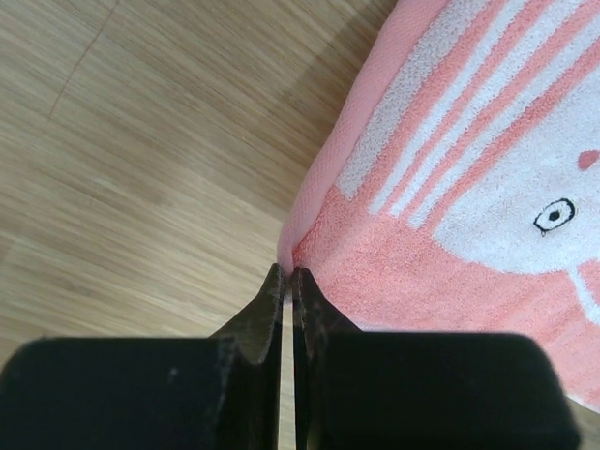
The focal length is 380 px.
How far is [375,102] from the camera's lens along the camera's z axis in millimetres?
150

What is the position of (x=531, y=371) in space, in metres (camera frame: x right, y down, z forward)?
(0.021, 0.013, 0.033)

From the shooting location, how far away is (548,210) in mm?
190

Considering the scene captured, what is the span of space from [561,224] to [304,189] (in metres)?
0.138

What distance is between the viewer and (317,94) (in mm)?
148

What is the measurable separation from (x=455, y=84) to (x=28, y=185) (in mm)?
177

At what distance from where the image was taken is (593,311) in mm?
240

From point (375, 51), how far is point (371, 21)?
0.010m

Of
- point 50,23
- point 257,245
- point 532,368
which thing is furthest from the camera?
point 257,245

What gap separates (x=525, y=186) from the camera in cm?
18.0

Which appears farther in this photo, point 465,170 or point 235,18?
point 465,170

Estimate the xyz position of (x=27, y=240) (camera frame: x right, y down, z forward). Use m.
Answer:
(-0.122, 0.007, 0.168)

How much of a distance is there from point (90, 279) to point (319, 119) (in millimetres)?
134

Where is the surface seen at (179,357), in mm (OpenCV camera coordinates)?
(-11, 12, 33)

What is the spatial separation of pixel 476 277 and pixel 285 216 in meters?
0.114

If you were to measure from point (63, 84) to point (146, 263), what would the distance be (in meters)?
0.085

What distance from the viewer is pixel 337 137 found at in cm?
15.5

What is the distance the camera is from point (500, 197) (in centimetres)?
18.2

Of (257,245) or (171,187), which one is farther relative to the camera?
(257,245)

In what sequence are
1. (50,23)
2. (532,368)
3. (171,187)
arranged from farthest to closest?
(171,187), (50,23), (532,368)

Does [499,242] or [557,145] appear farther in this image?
[499,242]

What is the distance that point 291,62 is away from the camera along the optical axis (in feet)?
0.459

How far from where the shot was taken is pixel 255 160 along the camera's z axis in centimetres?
16.0
